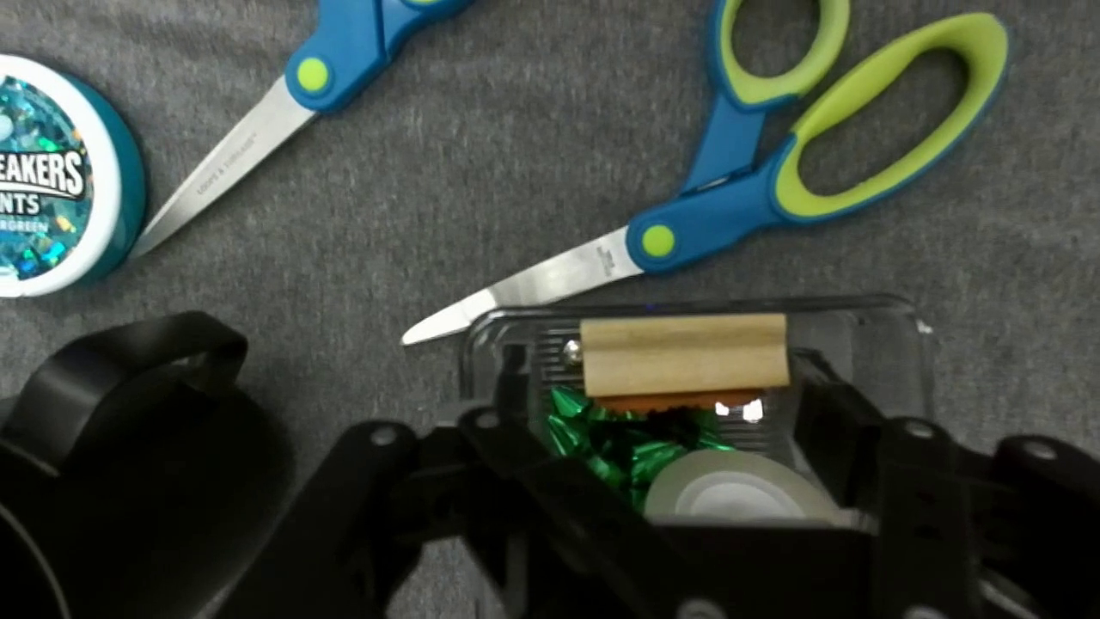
Measured along its longest side, the tan wooden block is about 5 centimetres.
Between the tan wooden block and the green foil bow, the one lying at greater depth is the green foil bow.
The physical width of the tan wooden block comes out to 2 centimetres.
Looking through the camera, the tape roll is about 17 centimetres away.
